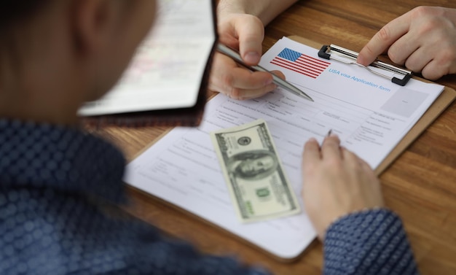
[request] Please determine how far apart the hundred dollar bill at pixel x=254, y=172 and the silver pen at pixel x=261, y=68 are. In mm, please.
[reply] 145 millimetres
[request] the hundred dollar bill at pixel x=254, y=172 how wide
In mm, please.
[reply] 54 millimetres
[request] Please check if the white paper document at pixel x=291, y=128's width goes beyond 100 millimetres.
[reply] Yep
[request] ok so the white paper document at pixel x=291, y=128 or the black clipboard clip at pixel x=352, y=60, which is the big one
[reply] The white paper document
